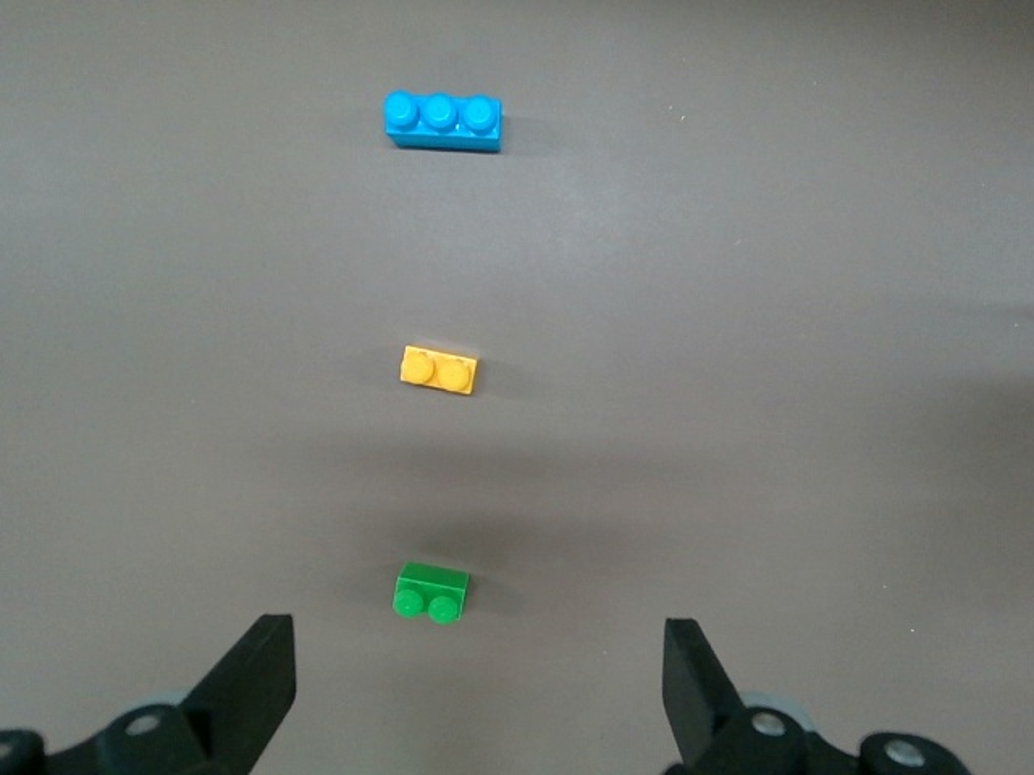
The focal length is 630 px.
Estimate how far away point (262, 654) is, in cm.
13.6
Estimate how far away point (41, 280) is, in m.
0.568
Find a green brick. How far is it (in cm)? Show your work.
Position in the image: (428, 590)
Opposite edges: (397, 587), (463, 600)
Apparent size = √((463 - 397)² + (600 - 587)²) = 67 px
True size ≈ 6.1 cm
Distance = focal length · true size / apparent size = 630 · 6.1 / 67 = 57.4 cm
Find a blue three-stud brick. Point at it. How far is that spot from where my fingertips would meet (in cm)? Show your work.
Where the fingertips would meet: pixel (482, 631), depth ≈ 16.4 cm
Blue three-stud brick: pixel (446, 121), depth ≈ 51.0 cm
Forward = object depth - fingertip depth = 51.0 - 16.4 = 34.6 cm
Right of the fingertips ≈ -5.1 cm
Down from the fingertips ≈ -28.5 cm
Distance = √(forward² + right² + down²) = √(34.6² + (-5.1)² + (-28.5)²) = 45.1 cm
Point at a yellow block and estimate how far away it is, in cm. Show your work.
Position in the image: (425, 367)
Opposite edges: (403, 363), (474, 377)
Apparent size = √((474 - 403)² + (377 - 363)²) = 72 px
True size ≈ 6.2 cm
Distance = focal length · true size / apparent size = 630 · 6.2 / 72 = 54.2 cm
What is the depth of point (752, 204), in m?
0.554
